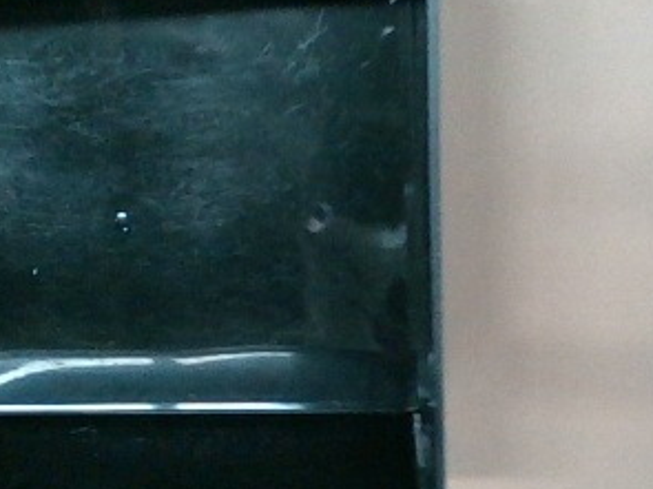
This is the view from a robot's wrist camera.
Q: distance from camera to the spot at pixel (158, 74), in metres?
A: The z-distance from the camera to the spot at pixel (158, 74) is 0.402 metres.
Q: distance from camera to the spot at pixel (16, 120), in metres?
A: The z-distance from the camera to the spot at pixel (16, 120) is 0.418 metres.
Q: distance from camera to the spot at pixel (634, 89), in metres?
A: The z-distance from the camera to the spot at pixel (634, 89) is 0.392 metres.
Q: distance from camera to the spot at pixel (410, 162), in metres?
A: The z-distance from the camera to the spot at pixel (410, 162) is 0.398 metres.
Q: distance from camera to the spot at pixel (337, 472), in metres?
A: The z-distance from the camera to the spot at pixel (337, 472) is 0.390 metres.
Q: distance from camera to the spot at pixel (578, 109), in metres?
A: The z-distance from the camera to the spot at pixel (578, 109) is 0.397 metres.
